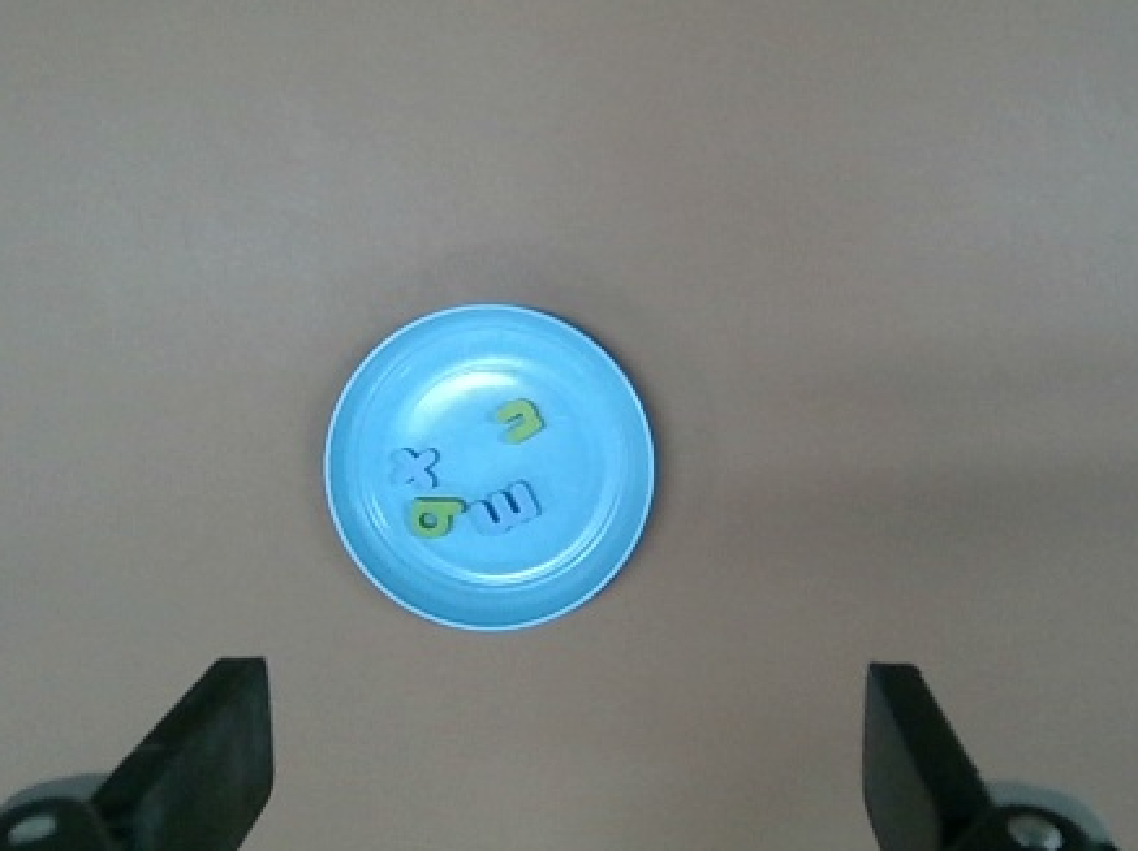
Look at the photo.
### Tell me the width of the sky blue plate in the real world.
201 millimetres

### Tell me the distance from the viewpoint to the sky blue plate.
628 millimetres

